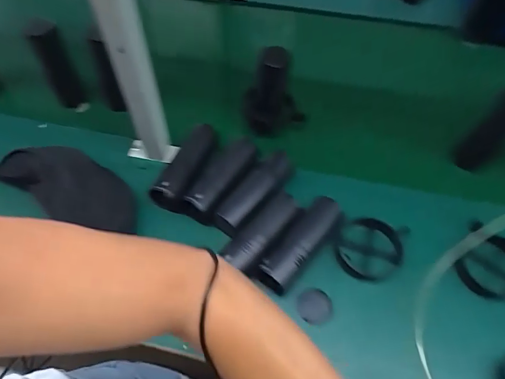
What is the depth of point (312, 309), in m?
0.560
